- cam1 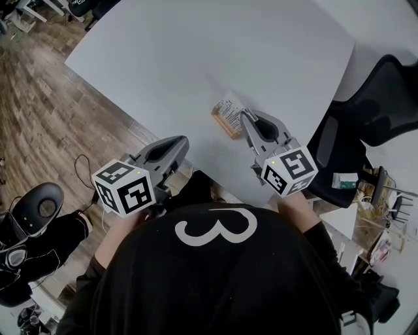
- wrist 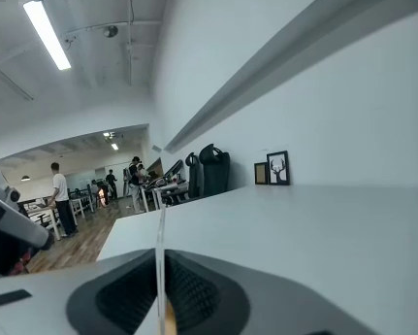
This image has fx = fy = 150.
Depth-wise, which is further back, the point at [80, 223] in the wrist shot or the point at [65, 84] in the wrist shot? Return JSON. {"answer": "point at [80, 223] in the wrist shot"}
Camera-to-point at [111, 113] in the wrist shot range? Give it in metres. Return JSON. {"answer_m": 2.62}
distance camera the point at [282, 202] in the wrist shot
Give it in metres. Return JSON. {"answer_m": 0.63}
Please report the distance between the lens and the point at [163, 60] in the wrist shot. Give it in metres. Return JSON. {"answer_m": 1.93}
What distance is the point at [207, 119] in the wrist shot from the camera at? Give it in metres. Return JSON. {"answer_m": 1.58}
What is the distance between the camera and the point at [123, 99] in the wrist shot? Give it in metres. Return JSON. {"answer_m": 2.76}
